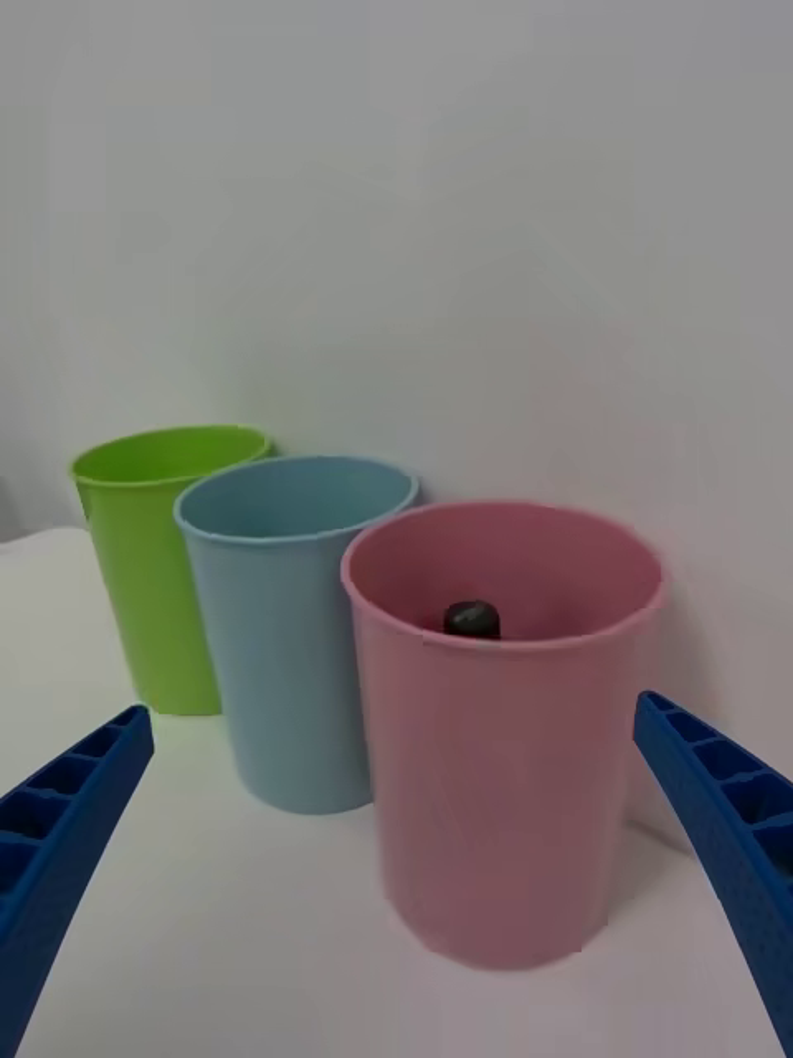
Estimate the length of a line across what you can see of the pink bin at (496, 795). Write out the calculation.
Real span ~ 26.4 cm
Edges: (493, 502), (554, 959)
Span in pixels = sqrt((554 - 493)**2 + (959 - 502)**2) = 461 px
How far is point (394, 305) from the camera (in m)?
0.45
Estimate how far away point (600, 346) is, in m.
0.36
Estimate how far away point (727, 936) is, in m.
0.37
